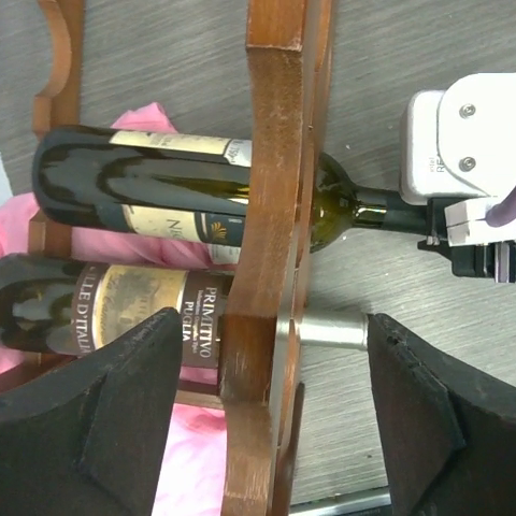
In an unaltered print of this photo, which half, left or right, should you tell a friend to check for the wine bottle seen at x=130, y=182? left
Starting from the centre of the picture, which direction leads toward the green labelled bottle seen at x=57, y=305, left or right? left
